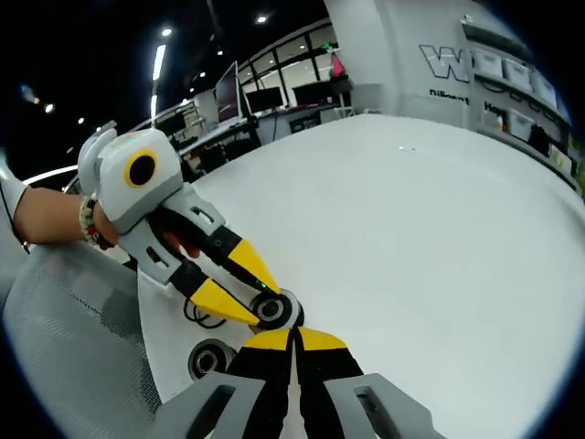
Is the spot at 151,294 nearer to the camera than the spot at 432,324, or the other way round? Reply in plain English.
Depth-wise, of the spot at 432,324 and the spot at 151,294, the nearer is the spot at 432,324.
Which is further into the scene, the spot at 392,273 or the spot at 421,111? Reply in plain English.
Checking the spot at 392,273 against the spot at 421,111, the farther from the camera turns out to be the spot at 421,111.
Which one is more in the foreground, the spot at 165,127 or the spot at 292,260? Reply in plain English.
In the comparison between the spot at 165,127 and the spot at 292,260, the closer to the camera is the spot at 292,260.
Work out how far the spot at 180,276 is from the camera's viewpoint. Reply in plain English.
Relative to the camera, the spot at 180,276 sits at a depth of 114 millimetres.
